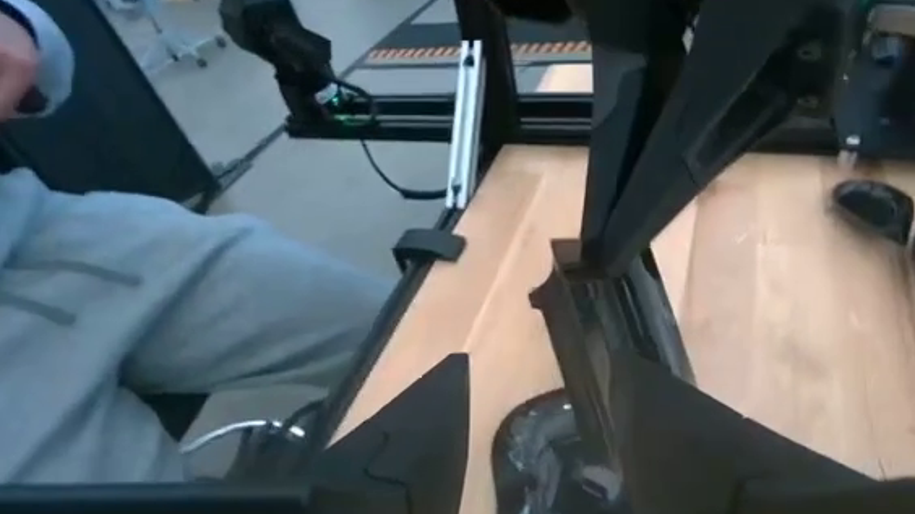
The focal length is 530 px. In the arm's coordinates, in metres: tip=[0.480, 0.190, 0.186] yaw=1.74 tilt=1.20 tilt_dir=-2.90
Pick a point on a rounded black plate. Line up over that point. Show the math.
Rounded black plate: at (539, 459)
Where the gripper would land: below the picture
Offset right in the picture ≈ -0.018 m
Offset up in the picture ≈ 0.069 m
Picture right, in the arm's axes = (cos(yaw), sin(yaw)) = (cos(1.74), sin(1.74)) = (-0.168, 0.986)
Picture up, in the arm's axes = (-sin(yaw), cos(yaw)) = (-0.986, -0.168)
Move = offset right × picture right + offset up × picture up = -0.018 × (-0.168, 0.986) + 0.069 × (-0.986, -0.168) = (-0.065, -0.029) m
New position = tip + move = (0.480, 0.190) + (-0.065, -0.029) = (0.415, 0.161) m
Length of the move = √((-0.065)² + (-0.029)²) = 0.071 m
Lined up before moving (within 0.02 m)? 0.071 ≥ 0.02, so no
